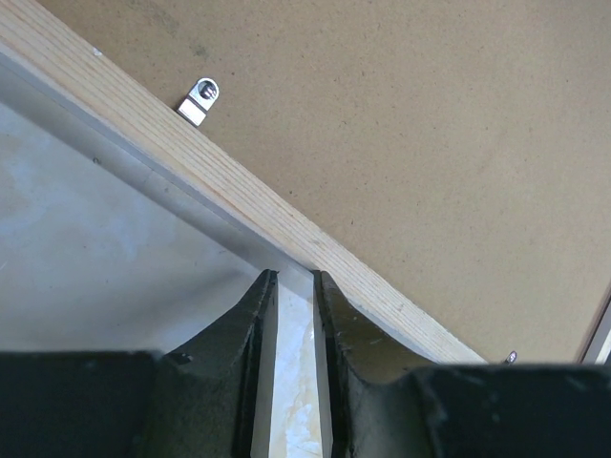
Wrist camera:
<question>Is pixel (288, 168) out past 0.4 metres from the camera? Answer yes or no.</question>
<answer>No</answer>
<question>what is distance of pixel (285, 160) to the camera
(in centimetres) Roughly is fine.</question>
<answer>Approximately 15 centimetres</answer>
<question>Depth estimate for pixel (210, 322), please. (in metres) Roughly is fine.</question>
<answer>Approximately 0.15 metres</answer>
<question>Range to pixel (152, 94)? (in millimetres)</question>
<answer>Approximately 111 millimetres</answer>
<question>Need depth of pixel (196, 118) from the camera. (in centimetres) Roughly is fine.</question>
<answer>Approximately 13 centimetres</answer>
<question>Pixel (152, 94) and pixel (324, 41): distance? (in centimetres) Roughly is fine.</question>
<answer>Approximately 7 centimetres</answer>
